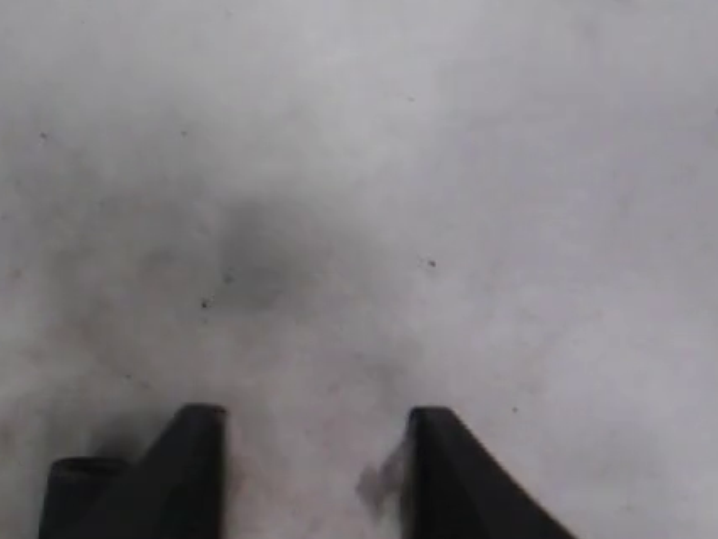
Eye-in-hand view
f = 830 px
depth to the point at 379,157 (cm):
17.2
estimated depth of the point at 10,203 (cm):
17.0
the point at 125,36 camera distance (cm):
17.3
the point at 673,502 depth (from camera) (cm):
16.6
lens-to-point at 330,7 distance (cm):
17.4
